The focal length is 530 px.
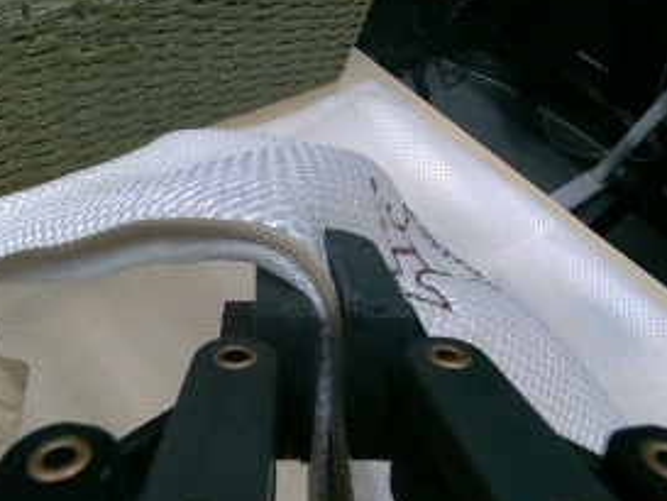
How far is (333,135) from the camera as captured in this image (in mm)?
410

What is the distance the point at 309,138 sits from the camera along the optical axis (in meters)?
0.40

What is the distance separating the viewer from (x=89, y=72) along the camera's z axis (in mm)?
272

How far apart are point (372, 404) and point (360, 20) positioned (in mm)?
389

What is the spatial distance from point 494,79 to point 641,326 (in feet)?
5.39

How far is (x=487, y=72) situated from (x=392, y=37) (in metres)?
0.42

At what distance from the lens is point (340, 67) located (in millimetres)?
441

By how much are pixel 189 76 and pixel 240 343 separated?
29.3 centimetres

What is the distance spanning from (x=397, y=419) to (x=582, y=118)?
1879 mm

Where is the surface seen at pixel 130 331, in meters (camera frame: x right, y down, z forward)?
(-0.105, 0.042, 0.265)

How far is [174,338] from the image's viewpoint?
270 mm

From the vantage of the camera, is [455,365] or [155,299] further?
[155,299]

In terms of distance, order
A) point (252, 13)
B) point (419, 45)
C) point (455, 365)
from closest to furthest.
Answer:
point (455, 365)
point (252, 13)
point (419, 45)

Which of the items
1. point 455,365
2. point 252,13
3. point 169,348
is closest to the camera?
point 455,365

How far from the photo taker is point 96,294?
10.68 inches

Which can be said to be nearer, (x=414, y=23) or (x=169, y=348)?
(x=169, y=348)

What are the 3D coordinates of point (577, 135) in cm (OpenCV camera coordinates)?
(74.4, -35.6, 173.2)

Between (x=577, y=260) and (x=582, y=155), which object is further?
(x=582, y=155)

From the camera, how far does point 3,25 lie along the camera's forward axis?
0.22 metres

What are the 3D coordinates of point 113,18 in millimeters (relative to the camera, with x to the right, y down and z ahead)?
(-114, -121, 261)

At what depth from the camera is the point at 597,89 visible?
167.1 centimetres

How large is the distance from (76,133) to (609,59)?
5.498 feet

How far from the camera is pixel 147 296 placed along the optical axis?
11.00 inches
